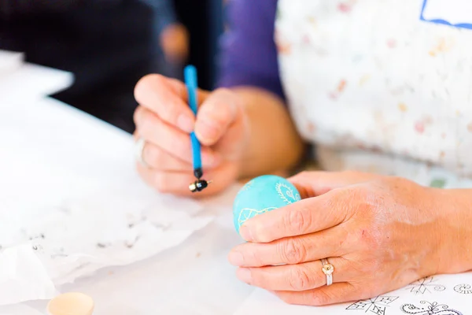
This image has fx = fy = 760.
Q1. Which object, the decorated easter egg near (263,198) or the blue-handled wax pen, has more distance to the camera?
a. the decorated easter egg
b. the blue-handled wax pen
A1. b.

